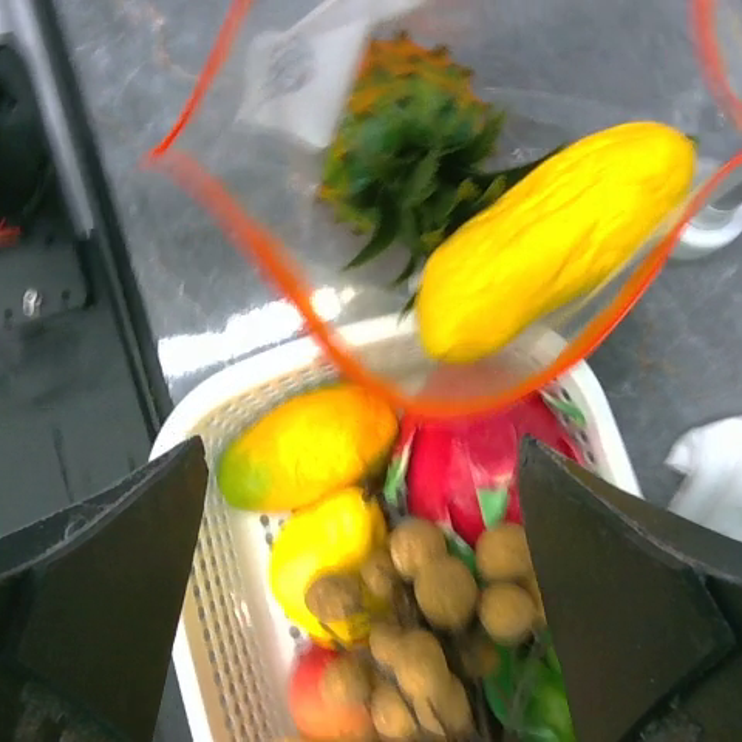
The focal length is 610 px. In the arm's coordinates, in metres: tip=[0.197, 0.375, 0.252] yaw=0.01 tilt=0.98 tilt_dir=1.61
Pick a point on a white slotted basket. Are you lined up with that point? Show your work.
White slotted basket: pixel (235, 640)
Going straight down, the gripper lands at: (376, 449)
Error right in the picture ≈ -0.081 m
Error up in the picture ≈ -0.106 m
Picture right, in the arm's axes = (cos(yaw), sin(yaw)) = (cos(0.01), sin(0.01)) = (1.000, 0.010)
Picture up, in the arm's axes = (-sin(yaw), cos(yaw)) = (-0.010, 1.000)
Move = error right × picture right + error up × picture up = -0.081 × (1.000, 0.010) + (-0.106) × (-0.010, 1.000) = (-0.080, -0.107) m
Target = tip + move = (0.197, 0.375) + (-0.080, -0.107) = (0.117, 0.268) m
Distance to move = √((-0.080)² + (-0.107)²) = 0.134 m
Lined up (within 0.02 m)? 0.134 ≥ 0.02, so no
